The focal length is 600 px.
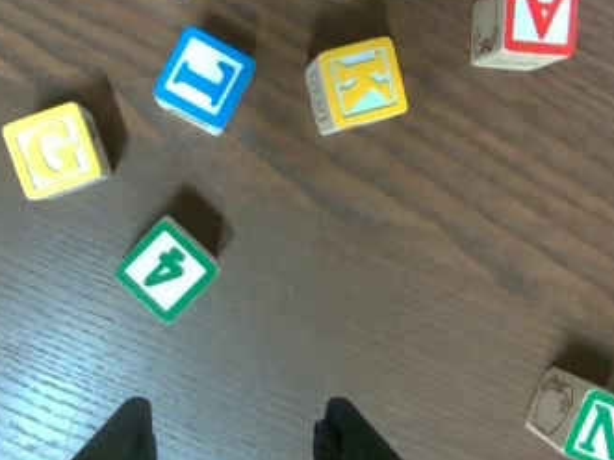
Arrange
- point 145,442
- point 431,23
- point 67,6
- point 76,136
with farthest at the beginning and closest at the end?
point 431,23 → point 67,6 → point 76,136 → point 145,442

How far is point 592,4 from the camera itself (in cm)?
28.2

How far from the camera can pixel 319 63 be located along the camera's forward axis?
0.761 ft

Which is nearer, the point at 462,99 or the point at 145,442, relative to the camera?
the point at 145,442

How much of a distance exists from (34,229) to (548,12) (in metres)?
0.227

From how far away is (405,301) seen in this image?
0.277m

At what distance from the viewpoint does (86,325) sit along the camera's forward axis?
9.92 inches

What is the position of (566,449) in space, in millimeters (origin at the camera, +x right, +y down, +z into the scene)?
(104, 90, 261)

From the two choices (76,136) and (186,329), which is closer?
(76,136)

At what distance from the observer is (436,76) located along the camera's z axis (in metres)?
0.272

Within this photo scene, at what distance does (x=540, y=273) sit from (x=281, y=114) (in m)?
0.138

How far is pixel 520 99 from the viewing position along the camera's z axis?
11.00 inches

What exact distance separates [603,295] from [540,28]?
126 millimetres

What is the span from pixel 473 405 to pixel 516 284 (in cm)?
5.8

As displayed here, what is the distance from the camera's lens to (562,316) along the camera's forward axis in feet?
0.952

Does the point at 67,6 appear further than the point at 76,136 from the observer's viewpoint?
Yes

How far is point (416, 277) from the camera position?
0.277 metres

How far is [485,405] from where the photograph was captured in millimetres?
286

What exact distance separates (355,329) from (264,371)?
0.146ft

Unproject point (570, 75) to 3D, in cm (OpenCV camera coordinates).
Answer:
(11.6, -6.9, 28.3)

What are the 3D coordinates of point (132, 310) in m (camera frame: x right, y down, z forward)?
(-0.076, 0.035, 0.255)

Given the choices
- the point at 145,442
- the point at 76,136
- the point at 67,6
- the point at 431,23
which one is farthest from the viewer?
the point at 431,23

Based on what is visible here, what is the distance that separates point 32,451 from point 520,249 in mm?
234
